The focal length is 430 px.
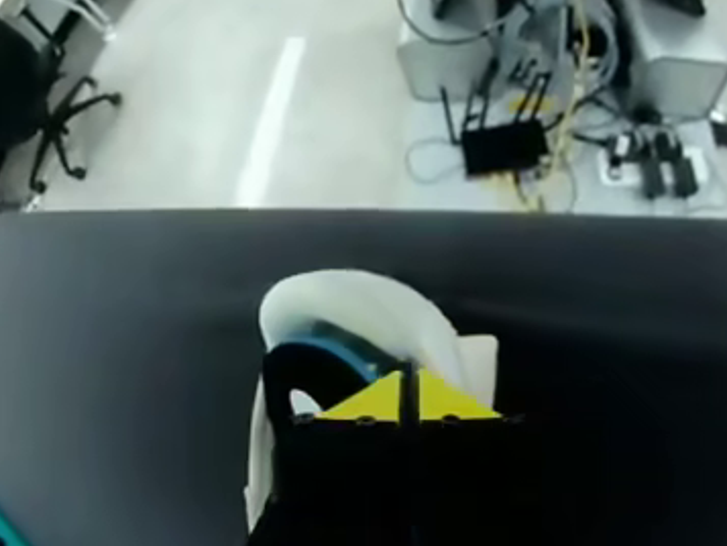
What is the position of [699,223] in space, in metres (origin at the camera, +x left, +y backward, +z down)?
(-0.190, -0.190, -0.022)

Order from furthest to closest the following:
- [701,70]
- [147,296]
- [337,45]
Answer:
[337,45] > [701,70] > [147,296]

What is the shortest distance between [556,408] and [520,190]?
2.541ft

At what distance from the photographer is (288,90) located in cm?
131.8

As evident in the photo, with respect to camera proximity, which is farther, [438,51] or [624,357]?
[438,51]

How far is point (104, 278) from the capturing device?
322 millimetres

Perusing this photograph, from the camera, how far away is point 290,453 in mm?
87

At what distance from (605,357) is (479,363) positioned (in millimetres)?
66

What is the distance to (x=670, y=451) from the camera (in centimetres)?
16.8

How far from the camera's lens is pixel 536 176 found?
87.5cm

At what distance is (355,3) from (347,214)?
4.752 feet

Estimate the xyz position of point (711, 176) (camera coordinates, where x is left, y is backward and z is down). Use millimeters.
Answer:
(-798, -734, -197)

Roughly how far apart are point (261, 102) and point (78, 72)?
5.240 feet

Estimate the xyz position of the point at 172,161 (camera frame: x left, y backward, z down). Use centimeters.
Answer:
(69.9, -140.6, -37.4)

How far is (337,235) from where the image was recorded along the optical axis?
260 millimetres

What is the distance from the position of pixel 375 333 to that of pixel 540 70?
993 millimetres

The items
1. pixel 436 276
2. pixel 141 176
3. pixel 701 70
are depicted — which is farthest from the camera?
pixel 141 176

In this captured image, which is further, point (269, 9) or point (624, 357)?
point (269, 9)

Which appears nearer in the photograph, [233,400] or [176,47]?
[233,400]

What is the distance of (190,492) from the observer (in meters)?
0.25

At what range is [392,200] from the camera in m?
1.09

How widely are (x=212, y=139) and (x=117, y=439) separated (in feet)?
4.18

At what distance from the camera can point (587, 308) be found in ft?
0.66
